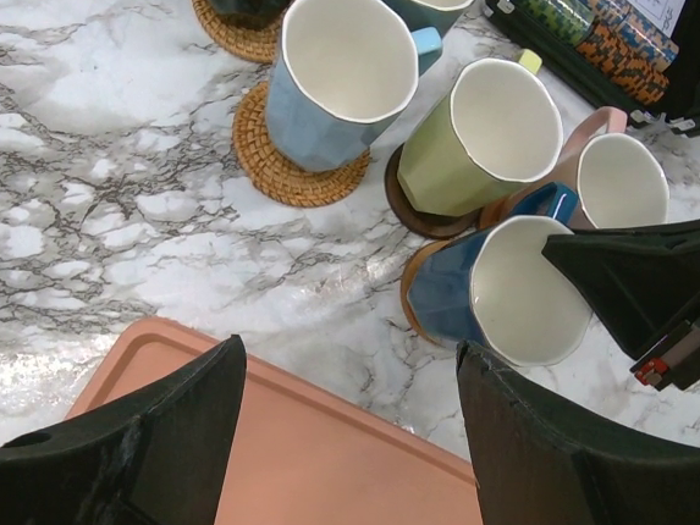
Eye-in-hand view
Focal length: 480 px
Query: How far forward of the tool tip is the woven coaster at (276,171), along the tool axis in centimetres? Leave out the unit.
Result: 22.0
Query: How far does the arm still need to advance before the fingertips are even with the light blue cup at (345,73) in centimetres? Leave out the unit.
Result: 21.4
Query: Given the gripper's current pointing direction, how far ahead of the fingertips is the salmon tray at (332,484) in centimetres? Leave out the unit.
Result: 3.1
